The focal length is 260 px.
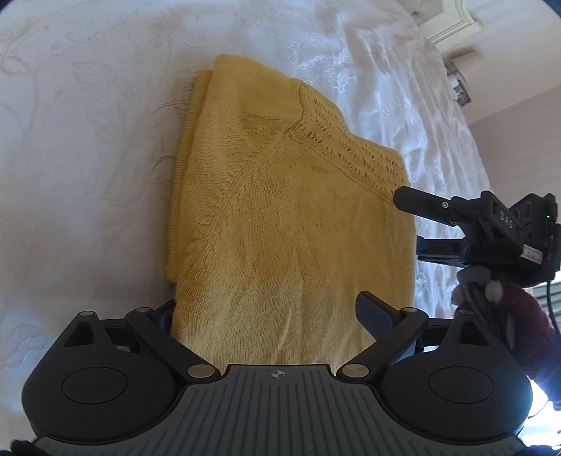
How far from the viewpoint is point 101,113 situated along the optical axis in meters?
0.11

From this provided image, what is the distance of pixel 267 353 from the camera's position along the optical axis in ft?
0.44

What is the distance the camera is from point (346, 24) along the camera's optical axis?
378mm

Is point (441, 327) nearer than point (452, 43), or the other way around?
point (441, 327)

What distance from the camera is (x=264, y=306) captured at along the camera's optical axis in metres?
0.14

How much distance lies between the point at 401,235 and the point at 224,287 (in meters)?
0.16

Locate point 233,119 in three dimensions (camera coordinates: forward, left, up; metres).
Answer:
(0.150, 0.027, 0.072)

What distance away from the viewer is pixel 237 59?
154 millimetres

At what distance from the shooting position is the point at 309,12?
0.29 metres

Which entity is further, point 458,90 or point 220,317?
point 458,90

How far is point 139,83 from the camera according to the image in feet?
0.42

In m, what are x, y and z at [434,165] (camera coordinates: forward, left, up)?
(0.407, -0.290, 0.127)

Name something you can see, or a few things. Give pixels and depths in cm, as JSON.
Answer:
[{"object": "yellow sweater", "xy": [291, 218], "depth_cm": 15.8}, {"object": "bed", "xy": [88, 175], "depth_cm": 10.4}]

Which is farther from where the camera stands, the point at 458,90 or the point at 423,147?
the point at 458,90

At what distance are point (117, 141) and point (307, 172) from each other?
0.398 feet

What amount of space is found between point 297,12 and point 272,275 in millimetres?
355

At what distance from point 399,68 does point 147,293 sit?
704 mm

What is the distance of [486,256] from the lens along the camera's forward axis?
0.17 meters
